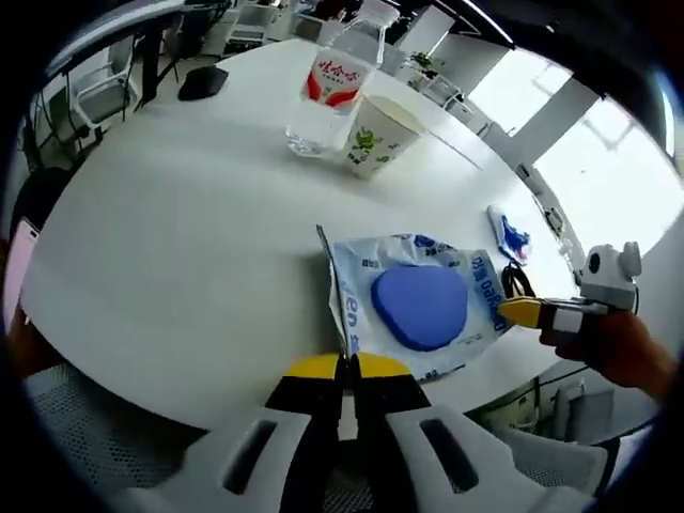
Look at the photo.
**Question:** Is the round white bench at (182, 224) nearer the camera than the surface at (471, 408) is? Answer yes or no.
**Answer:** Yes.

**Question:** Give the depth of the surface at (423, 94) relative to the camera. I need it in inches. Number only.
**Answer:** 99.5

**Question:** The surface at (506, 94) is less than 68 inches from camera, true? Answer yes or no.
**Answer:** No.

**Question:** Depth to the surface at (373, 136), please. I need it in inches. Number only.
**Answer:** 7.6

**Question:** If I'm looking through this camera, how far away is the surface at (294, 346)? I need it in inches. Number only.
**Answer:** 5.0

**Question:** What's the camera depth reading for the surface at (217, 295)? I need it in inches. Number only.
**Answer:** 4.7

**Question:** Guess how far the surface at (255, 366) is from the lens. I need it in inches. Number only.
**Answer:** 4.4

